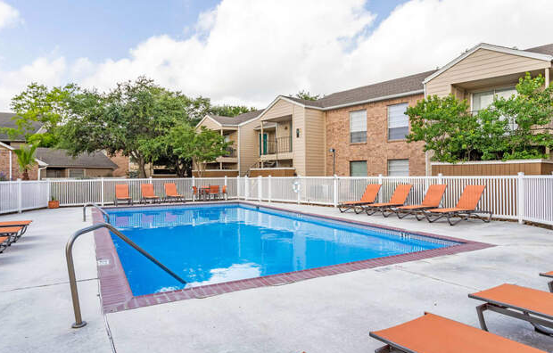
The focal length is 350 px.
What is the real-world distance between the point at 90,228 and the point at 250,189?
16.5m

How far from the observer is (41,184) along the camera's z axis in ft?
51.7

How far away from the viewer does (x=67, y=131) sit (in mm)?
23587

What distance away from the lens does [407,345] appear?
2.06 metres

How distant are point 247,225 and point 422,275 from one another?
7.74m

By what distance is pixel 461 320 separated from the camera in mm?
3219

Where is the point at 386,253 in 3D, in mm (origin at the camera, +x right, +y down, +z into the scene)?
(2327, 1627, 7304)

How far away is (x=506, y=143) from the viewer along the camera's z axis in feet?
37.3

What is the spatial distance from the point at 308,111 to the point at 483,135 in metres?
10.2

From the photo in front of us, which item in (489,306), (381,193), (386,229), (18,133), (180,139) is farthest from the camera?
(18,133)

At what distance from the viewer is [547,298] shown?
2736 millimetres

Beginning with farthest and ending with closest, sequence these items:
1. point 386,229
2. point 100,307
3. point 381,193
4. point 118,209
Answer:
point 118,209
point 381,193
point 386,229
point 100,307

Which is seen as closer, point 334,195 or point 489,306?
point 489,306

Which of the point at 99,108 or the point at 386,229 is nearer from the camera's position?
the point at 386,229

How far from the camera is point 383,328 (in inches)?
121

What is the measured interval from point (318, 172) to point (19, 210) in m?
14.5

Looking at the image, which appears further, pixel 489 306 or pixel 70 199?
pixel 70 199

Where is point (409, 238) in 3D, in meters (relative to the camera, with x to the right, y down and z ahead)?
(3.19, 1.48, 8.28)

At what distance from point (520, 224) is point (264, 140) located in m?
18.1

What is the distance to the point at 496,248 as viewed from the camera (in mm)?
6423

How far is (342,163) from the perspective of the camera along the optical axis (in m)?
19.9

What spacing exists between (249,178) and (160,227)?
341 inches

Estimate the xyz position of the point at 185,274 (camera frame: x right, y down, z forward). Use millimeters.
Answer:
(-1645, 1759, 6271)
